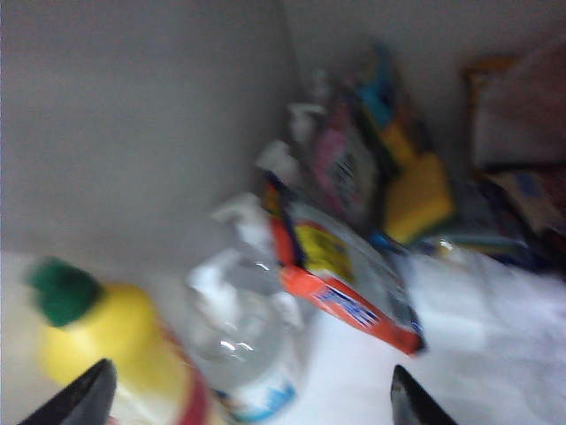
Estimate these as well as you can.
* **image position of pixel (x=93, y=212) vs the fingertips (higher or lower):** higher
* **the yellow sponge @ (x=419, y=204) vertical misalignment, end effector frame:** down: 5.5 inches
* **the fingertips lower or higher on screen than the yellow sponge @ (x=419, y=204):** lower
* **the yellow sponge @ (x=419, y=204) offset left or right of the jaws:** right: 5.7 inches
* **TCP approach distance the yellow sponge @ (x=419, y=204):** 12.5 inches
